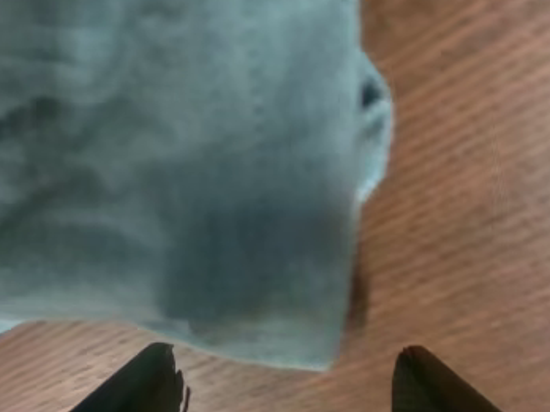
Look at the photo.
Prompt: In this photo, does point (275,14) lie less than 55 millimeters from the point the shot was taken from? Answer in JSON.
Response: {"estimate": false}

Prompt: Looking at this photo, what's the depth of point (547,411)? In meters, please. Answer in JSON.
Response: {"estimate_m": 0.113}

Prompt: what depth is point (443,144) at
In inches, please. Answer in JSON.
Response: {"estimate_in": 3.6}

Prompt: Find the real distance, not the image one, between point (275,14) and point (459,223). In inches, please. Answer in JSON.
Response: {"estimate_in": 2.0}

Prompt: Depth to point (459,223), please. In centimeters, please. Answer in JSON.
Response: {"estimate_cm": 9.7}

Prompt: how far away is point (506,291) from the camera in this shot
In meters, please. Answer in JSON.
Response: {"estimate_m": 0.102}

